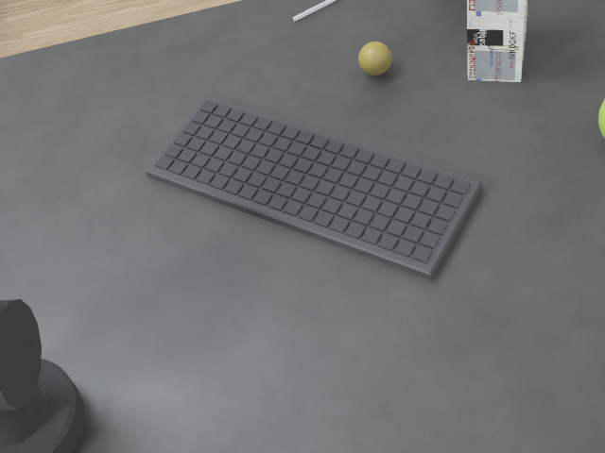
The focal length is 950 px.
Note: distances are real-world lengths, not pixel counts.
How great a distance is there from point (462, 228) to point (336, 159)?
0.162m

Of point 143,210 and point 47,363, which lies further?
point 143,210

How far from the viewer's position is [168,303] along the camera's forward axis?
0.983 meters

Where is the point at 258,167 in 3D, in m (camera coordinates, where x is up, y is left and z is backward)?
(0.066, 0.049, -1.057)

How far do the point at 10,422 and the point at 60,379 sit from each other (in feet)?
0.240

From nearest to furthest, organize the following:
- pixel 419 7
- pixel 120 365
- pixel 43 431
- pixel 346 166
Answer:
pixel 43 431 < pixel 120 365 < pixel 346 166 < pixel 419 7

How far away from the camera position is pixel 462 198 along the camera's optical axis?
0.992m

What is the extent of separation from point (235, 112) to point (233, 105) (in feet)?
0.054

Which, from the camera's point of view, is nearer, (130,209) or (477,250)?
(477,250)

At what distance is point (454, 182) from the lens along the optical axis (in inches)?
39.47

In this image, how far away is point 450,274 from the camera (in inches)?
37.56

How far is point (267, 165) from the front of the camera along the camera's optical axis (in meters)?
1.056

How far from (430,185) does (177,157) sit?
0.294 m

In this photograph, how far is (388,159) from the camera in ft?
3.404

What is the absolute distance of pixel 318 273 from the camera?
978 millimetres

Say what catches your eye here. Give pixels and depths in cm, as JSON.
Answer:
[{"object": "ball", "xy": [374, 58], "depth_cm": 111.1}]

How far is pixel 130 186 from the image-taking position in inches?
42.94

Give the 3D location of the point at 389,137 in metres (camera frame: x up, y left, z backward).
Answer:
(0.102, -0.100, -1.078)
